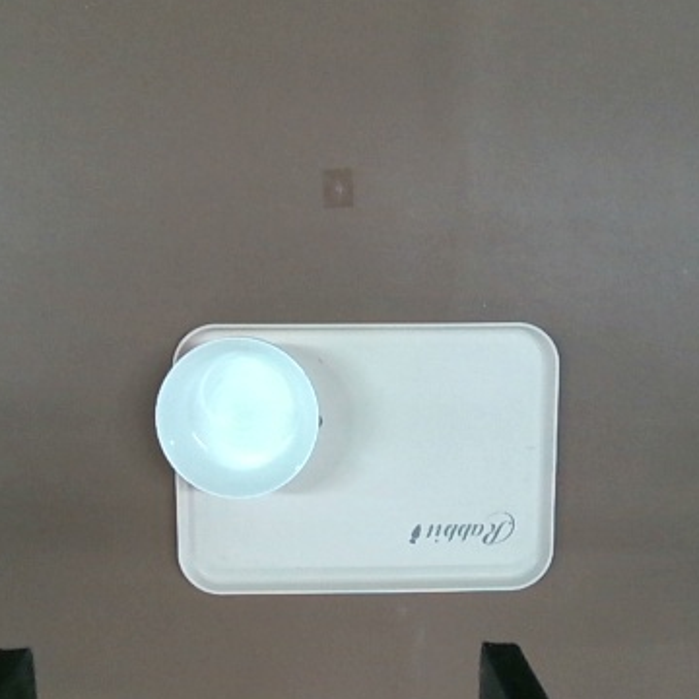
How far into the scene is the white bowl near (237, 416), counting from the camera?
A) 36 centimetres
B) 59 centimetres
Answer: B)
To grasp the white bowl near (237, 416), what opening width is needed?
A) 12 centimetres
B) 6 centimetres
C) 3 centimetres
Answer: A)
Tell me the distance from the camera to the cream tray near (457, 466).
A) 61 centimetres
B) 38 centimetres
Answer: A)
